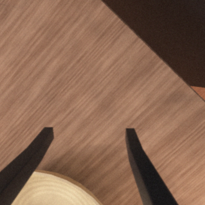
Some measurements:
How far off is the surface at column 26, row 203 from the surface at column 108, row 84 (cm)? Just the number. 20.0
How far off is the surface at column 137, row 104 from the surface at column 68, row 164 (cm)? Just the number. 12.2
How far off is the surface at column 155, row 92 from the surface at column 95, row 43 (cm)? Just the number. 9.5
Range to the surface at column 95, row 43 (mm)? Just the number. 200
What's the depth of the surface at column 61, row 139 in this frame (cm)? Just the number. 22.4
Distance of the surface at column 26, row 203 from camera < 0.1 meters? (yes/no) No.
